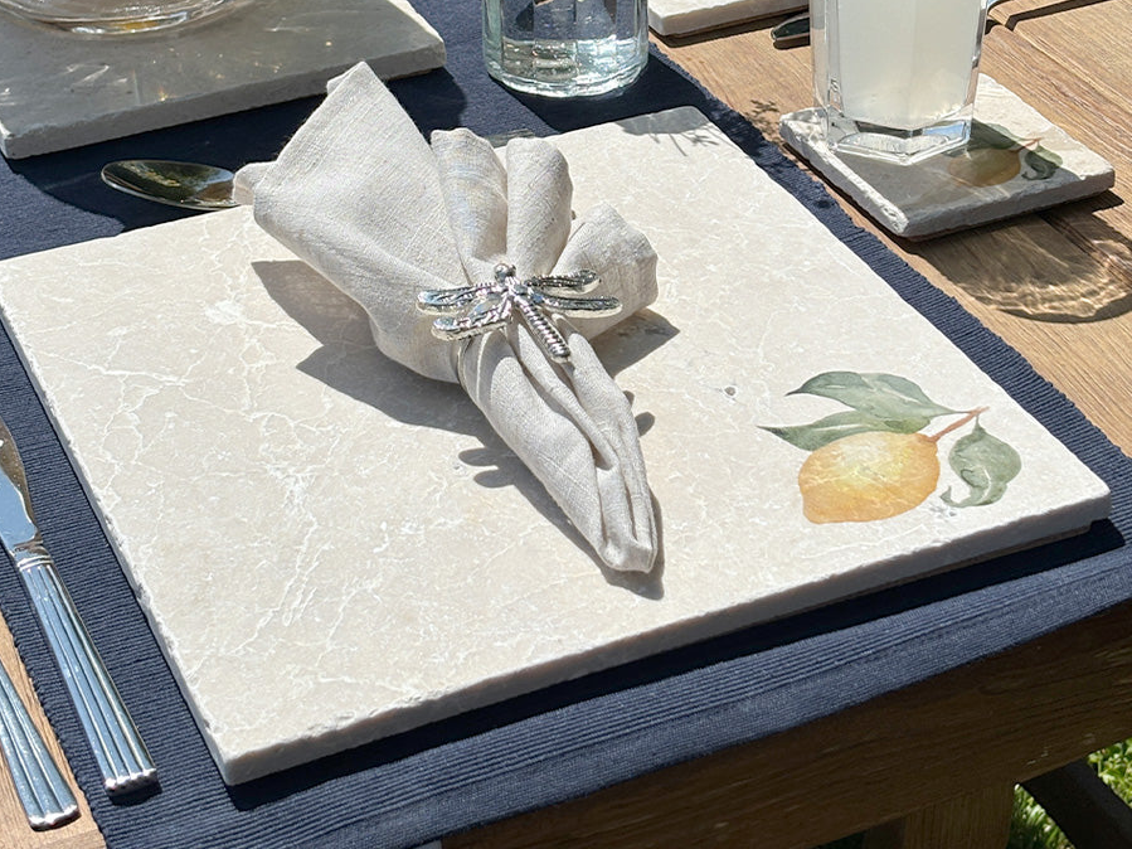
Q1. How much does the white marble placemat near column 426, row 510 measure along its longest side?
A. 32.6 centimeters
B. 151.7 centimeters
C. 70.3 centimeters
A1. A. 32.6 centimeters

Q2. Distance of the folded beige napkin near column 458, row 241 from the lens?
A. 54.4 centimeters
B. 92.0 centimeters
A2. B. 92.0 centimeters

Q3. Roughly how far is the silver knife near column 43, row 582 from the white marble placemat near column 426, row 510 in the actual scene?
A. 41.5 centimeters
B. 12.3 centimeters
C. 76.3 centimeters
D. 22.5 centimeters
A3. B. 12.3 centimeters

